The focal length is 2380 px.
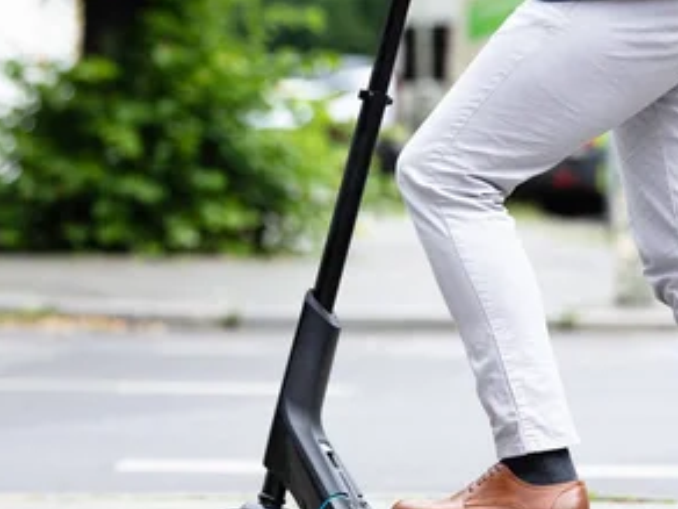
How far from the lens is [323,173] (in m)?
18.1

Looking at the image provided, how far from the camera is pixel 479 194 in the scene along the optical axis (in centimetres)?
426

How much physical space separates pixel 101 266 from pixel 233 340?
13.0 feet

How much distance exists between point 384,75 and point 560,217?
76.8ft

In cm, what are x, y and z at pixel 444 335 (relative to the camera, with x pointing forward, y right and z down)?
(1347, 60, 46)

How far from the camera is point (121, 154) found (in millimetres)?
17723

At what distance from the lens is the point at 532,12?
4.26 m

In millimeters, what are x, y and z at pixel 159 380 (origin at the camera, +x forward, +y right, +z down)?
(10886, -822, 573)

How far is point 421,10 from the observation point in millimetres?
35170

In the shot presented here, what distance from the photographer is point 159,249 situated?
58.4ft

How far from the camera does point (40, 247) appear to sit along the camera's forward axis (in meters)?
18.1

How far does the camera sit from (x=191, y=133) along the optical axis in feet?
58.3

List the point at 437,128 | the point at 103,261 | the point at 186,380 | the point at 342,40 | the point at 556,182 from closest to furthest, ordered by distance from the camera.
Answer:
the point at 437,128, the point at 186,380, the point at 103,261, the point at 556,182, the point at 342,40

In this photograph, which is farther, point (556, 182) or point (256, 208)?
point (556, 182)

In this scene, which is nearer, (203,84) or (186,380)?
(186,380)

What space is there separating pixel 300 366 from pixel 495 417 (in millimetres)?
434

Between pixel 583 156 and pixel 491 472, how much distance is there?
72.6ft

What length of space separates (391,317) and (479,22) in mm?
17334

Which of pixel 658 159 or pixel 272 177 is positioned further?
pixel 272 177

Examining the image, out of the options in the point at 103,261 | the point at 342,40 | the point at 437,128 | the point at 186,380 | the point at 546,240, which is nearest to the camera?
the point at 437,128

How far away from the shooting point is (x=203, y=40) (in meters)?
18.0

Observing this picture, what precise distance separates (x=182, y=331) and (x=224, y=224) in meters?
3.98

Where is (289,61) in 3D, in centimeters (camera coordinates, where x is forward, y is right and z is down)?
(1793, -38, -145)
